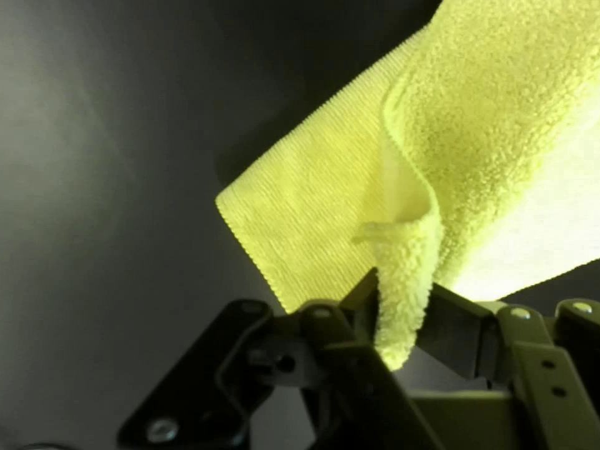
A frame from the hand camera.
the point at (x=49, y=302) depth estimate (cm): 28
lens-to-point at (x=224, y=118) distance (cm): 22
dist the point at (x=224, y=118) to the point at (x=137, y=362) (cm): 18
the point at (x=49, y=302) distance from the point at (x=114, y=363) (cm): 6
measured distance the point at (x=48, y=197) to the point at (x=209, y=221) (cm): 8
